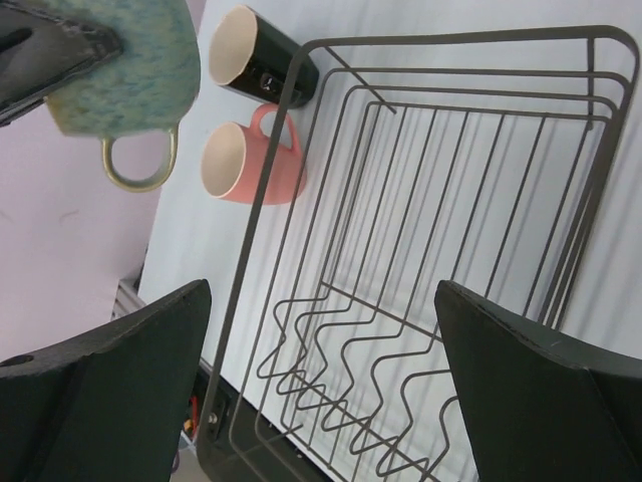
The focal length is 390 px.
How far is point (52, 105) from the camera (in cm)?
20.2
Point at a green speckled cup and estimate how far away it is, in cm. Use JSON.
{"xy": [143, 90], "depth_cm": 21.8}
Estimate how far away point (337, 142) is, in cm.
44.3
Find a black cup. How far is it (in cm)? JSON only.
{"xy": [251, 52], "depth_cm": 38.2}
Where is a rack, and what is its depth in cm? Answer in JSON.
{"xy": [455, 168], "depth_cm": 34.8}
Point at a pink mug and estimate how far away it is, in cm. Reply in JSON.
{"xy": [235, 151], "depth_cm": 45.2}
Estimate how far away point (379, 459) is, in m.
0.374
